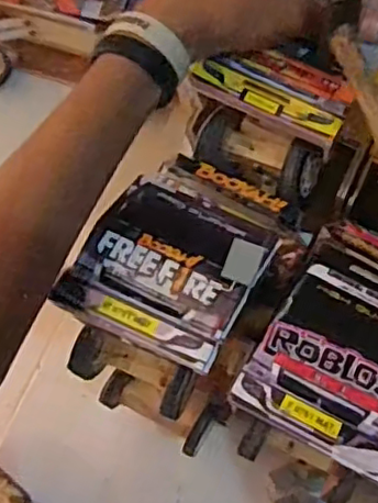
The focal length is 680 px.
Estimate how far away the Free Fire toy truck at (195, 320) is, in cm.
43.4
